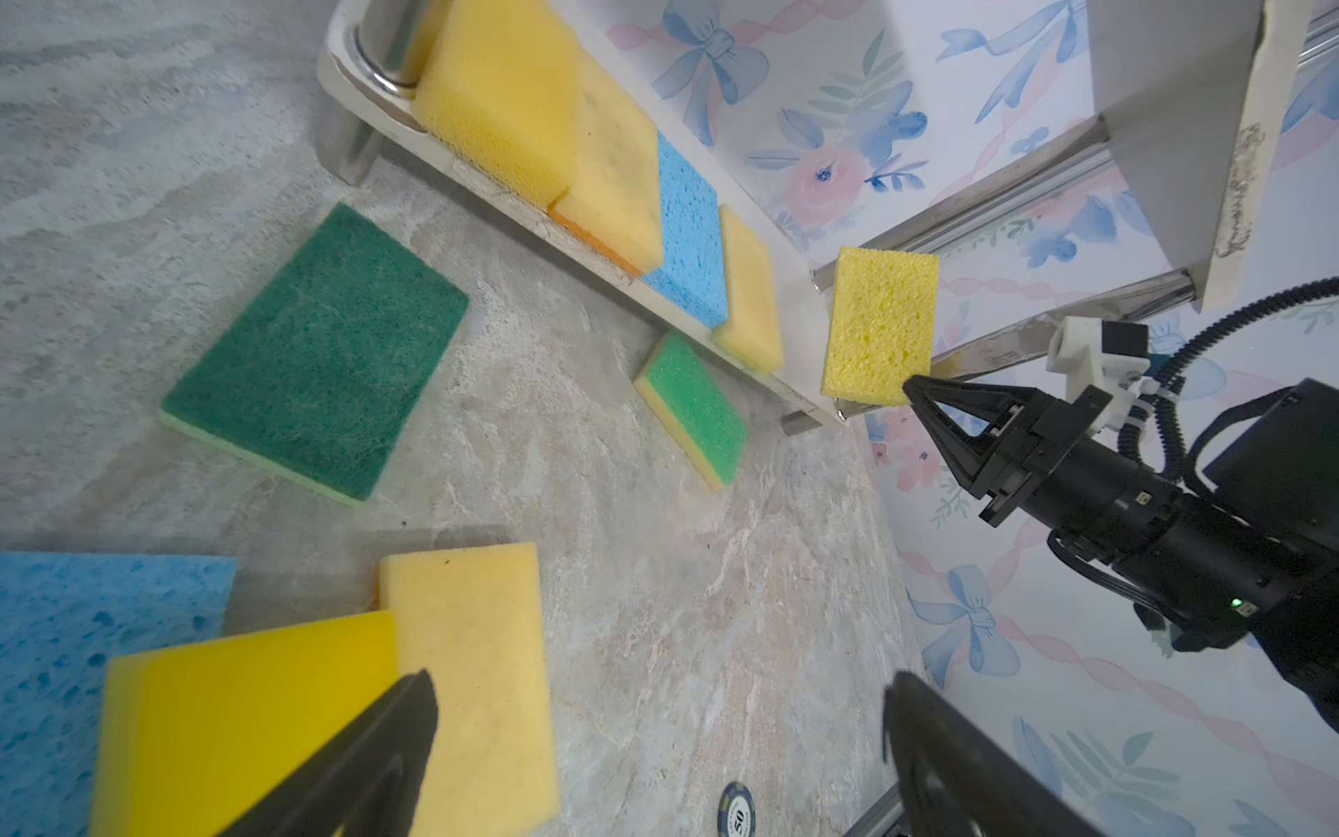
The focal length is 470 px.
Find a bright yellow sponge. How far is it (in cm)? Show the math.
Position in the image: (750, 335)
Edge pixels: (731, 210), (750, 365)
Span in the image = √((750 − 731)² + (365 − 210)²) = 156 px
Physical span ≈ 12.3 cm
Distance from the camera = focal length × physical span / span in the image = 470 × 12.3 / 156 = 37.1 cm
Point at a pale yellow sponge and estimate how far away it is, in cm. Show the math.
Position in the image: (881, 341)
Edge pixels: (872, 403), (890, 252)
Span in the image = √((890 − 872)² + (403 − 252)²) = 152 px
Physical span ≈ 12.4 cm
Distance from the camera = focal length × physical span / span in the image = 470 × 12.4 / 152 = 38.3 cm
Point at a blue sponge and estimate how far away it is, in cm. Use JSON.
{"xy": [690, 277], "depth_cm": 31.5}
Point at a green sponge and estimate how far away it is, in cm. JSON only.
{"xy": [304, 388], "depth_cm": 18.8}
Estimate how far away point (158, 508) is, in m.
0.163
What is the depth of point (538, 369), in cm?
30.2
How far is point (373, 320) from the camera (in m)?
0.215
